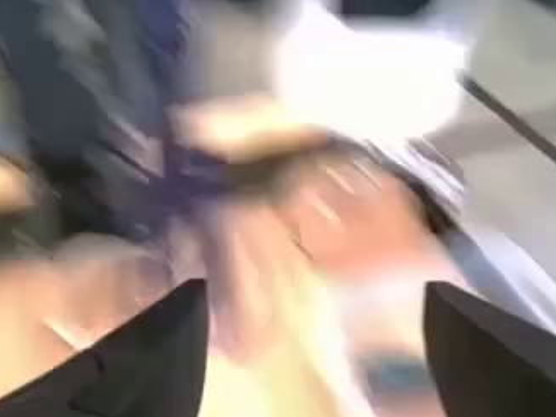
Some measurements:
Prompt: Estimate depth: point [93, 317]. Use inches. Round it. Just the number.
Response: 21

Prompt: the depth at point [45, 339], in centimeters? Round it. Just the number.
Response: 51

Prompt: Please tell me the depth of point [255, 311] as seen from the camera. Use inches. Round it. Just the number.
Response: 21

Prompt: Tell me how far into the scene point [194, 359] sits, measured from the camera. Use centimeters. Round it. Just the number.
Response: 9

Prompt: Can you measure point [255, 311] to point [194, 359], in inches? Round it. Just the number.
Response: 18

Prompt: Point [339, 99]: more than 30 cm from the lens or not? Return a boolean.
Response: True

